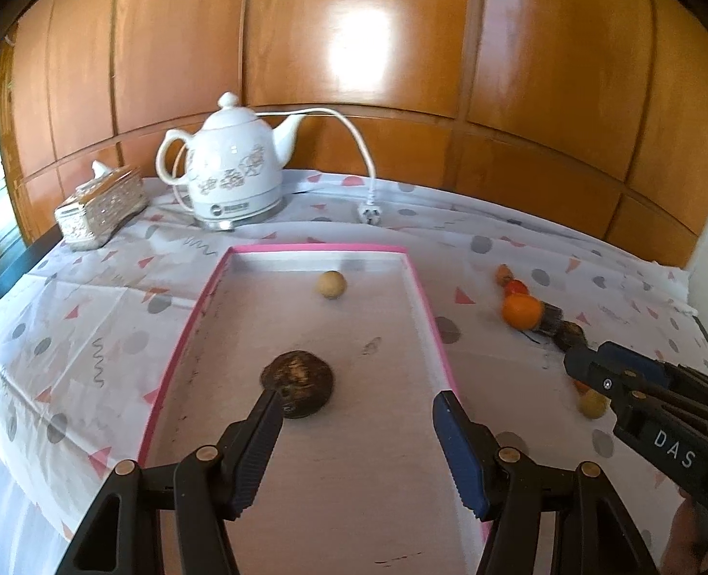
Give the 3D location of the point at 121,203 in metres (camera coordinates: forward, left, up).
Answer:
(0.409, 0.426, 0.168)

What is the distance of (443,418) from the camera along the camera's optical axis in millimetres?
95

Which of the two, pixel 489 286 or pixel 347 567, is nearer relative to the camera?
pixel 347 567

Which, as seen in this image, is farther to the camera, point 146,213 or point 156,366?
point 146,213

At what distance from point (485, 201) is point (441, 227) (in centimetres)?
15.4

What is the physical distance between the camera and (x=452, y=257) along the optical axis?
1.148 ft

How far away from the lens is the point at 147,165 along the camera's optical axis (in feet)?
1.761

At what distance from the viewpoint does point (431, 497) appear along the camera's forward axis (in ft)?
0.454

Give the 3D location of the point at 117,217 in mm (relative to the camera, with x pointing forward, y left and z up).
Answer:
(406, 430, 140)

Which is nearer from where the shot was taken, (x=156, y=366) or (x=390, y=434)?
(x=390, y=434)

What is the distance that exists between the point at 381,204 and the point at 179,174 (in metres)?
0.424

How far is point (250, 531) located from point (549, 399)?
245 millimetres

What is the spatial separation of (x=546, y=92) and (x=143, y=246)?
0.700 meters

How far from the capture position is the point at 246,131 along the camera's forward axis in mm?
347

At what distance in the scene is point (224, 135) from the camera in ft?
1.104

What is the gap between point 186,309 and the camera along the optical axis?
259mm

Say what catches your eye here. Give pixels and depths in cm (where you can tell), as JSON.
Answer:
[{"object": "white kettle", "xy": [233, 171], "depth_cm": 35.2}, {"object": "dark brown round fruit", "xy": [297, 384], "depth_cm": 17.3}, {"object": "small tan ball", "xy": [332, 283], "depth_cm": 26.8}, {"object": "tissue box", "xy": [100, 210]}, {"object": "pink-rimmed tray", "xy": [422, 308], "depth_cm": 24.0}]

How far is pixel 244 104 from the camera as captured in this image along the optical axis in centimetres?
45.2
